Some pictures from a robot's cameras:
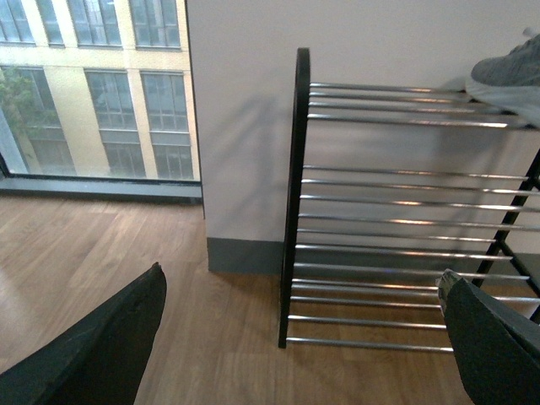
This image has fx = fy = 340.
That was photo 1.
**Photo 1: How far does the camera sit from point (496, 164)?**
60.8 centimeters

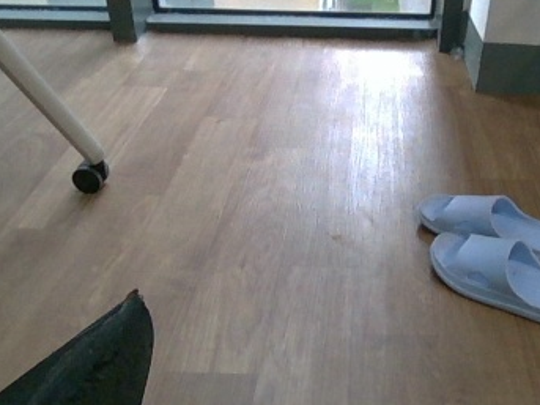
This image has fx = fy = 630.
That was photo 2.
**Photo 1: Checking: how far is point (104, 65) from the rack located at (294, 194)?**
95.3 centimeters

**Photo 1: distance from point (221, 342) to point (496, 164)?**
62.2 centimeters

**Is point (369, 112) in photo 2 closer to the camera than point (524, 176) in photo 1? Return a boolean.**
false

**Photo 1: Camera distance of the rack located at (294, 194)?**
46.5 centimeters

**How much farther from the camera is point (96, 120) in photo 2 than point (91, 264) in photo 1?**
45.1 centimeters

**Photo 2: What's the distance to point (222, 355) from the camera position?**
75.4 centimeters

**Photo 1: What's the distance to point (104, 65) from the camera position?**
108.6 centimeters

